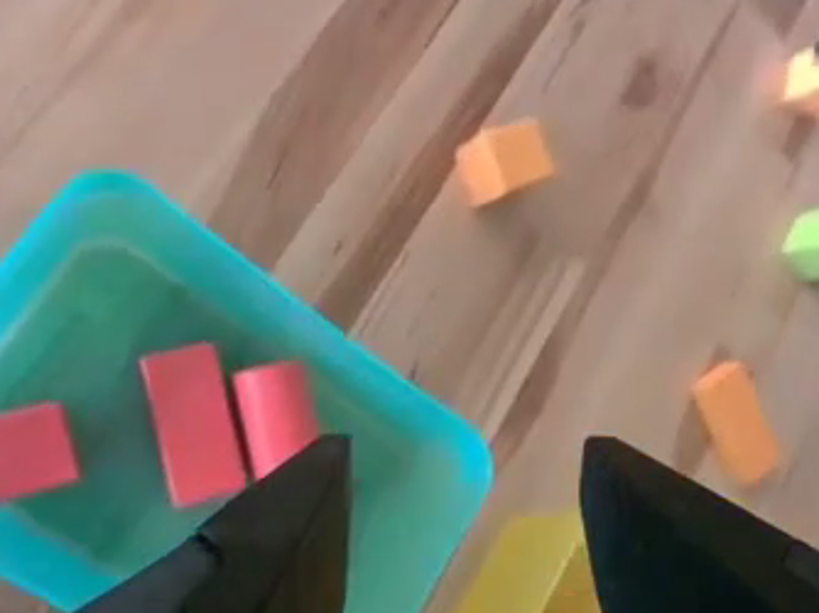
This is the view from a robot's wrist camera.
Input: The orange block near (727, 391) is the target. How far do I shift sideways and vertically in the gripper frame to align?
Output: Go 16.3 cm right and 11.9 cm down.
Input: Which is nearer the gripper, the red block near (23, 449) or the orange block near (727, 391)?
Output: The red block — that one's closer.
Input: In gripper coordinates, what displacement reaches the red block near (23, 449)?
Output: Shift 14.5 cm left, 7.6 cm down and 15.0 cm forward.
